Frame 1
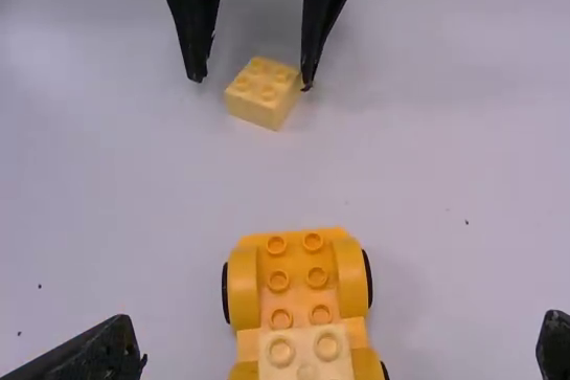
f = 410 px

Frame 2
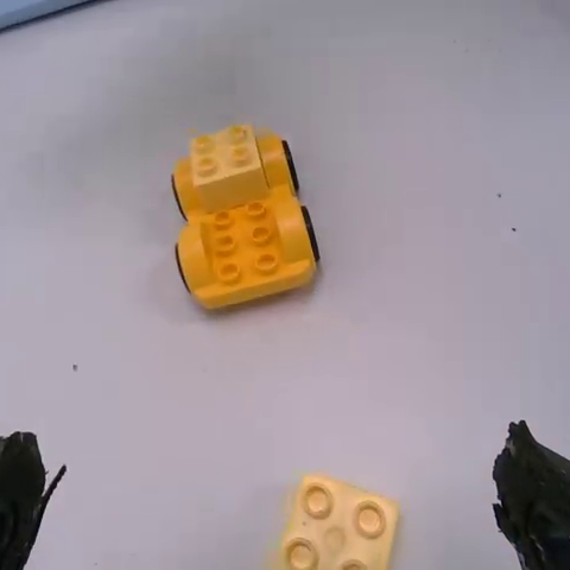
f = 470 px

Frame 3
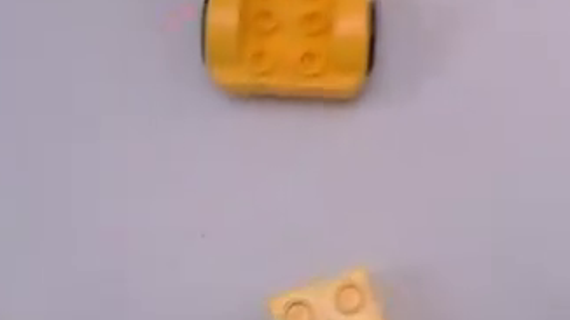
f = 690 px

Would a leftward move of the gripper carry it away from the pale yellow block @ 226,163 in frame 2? no
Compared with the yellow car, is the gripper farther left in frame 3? no
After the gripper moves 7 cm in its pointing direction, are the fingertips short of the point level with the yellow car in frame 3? yes
